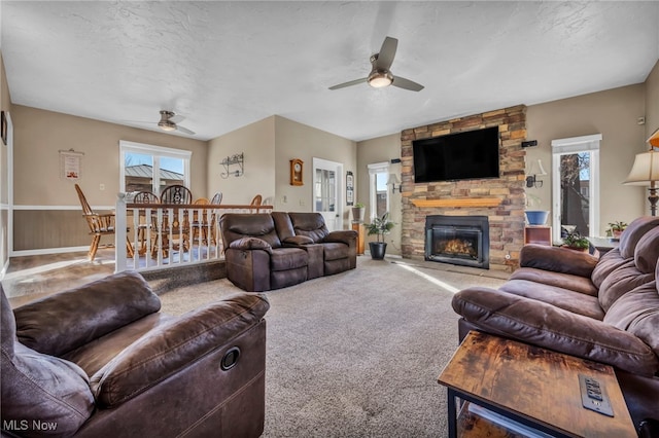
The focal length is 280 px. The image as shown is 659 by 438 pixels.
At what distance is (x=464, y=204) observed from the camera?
5.05 m

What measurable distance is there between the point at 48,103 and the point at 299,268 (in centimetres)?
496

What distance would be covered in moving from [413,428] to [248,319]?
0.92 m

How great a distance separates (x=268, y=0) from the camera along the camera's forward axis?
232 cm

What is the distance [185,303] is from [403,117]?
15.1ft

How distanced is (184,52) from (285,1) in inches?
57.3

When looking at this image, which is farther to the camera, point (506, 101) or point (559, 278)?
point (506, 101)

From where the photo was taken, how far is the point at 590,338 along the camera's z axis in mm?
960

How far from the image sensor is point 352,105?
182 inches

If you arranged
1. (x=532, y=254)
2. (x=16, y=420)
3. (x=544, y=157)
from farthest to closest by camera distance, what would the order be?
(x=544, y=157)
(x=532, y=254)
(x=16, y=420)

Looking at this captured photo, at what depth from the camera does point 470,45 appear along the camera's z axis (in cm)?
292

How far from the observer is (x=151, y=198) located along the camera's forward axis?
204 inches

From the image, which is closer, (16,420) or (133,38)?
(16,420)

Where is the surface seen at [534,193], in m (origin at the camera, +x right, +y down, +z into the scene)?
(3.29, -0.40, 4.52)

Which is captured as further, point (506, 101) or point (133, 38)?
point (506, 101)

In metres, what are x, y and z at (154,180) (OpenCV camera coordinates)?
(-3.89, -0.86, 6.29)

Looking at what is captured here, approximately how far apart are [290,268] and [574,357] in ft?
9.63

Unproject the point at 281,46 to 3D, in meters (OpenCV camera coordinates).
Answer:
(-0.50, -1.81, 2.97)

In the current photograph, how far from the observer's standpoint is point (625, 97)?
3773 millimetres

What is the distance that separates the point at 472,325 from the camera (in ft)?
4.11

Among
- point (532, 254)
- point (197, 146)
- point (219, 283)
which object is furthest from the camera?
point (197, 146)

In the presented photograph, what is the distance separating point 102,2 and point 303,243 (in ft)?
10.3

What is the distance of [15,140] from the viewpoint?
471 cm
